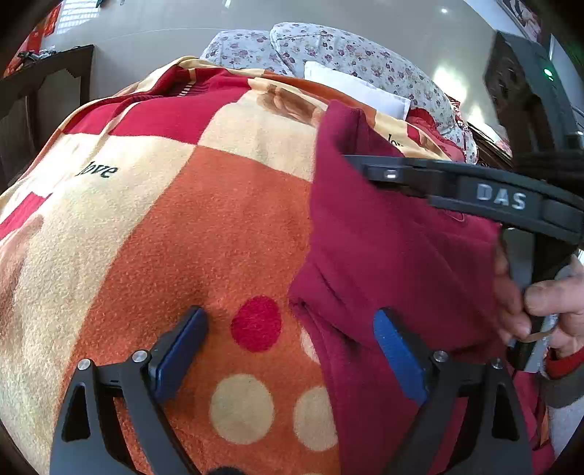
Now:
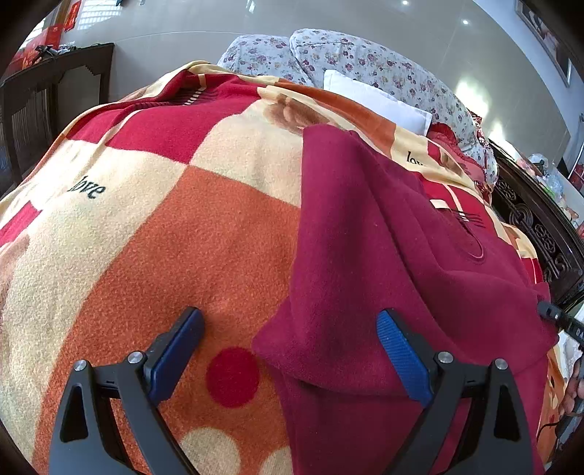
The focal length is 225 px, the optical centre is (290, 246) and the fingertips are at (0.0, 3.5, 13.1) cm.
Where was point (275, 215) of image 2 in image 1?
[280, 184]
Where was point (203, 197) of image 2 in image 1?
[214, 171]
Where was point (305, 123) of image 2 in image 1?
[294, 110]
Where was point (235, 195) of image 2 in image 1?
[244, 168]
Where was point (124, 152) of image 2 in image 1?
[131, 137]
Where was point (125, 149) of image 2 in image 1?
[130, 135]
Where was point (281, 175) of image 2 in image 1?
[282, 151]
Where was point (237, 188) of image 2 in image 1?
[245, 162]
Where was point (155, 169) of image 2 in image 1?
[165, 150]
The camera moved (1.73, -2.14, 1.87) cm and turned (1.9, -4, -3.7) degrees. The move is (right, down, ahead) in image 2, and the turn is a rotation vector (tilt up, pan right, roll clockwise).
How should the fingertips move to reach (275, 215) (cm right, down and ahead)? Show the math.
In image 1: (280, 184)
Lens distortion: small
With the camera's turn undone = (280, 184) rotated by (-1.9, 4, 3.7) degrees = (299, 192)
Disparity in x = 299 − 275 = 24 px
Pixels from centre = 299 − 290 = 9 px
Depth = (focal length × move right − pixels from centre × move ahead) / disparity = (225 × 1.73 − 9 × 1.87) / 24 = (389.25 − 16.83) / 24 = 372.42 / 24 = 15.5 cm
Right of the camera = (x − centre x) × depth / focal length = (275 − 290) × 15.5 / 225 = -1.0 cm
Down from the camera = (y − centre y) × depth / focal length = (215 − 246) × 15.5 / 225 = -2.1 cm
Offset = (right, down, depth) − fingertips = (-1.0, -2.1, 15.5) − (0.0, 3.5, 13.1) = (-1.0, -5.6, 2.4) cm
Is that point where the fingertips would close? no
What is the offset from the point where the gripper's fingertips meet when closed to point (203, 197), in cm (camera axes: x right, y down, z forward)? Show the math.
In image 1: (214, 171)
Lens distortion: small
With the camera's turn undone = (214, 171) rotated by (-1.9, 4, 3.7) degrees = (236, 177)
Disparity in x = 236 − 203 = 33 px
Pixels from centre = 236 − 290 = -54 px
Depth = (focal length × move right − pixels from centre × move ahead) / disparity = (225 × 1.73 − (-54) × 1.87) / 33 = (389.25 − (-100.98)) / 33 = 490.23 / 33 = 14.9 cm
Right of the camera ≈ -6.2 cm
Down from the camera ≈ -3.4 cm
Offset = (right, down, depth) − fingertips = (-6.2, -3.4, 14.9) − (0.0, 3.5, 13.1) = (-6.2, -6.9, 1.8) cm
Is that point where the fingertips would close? no
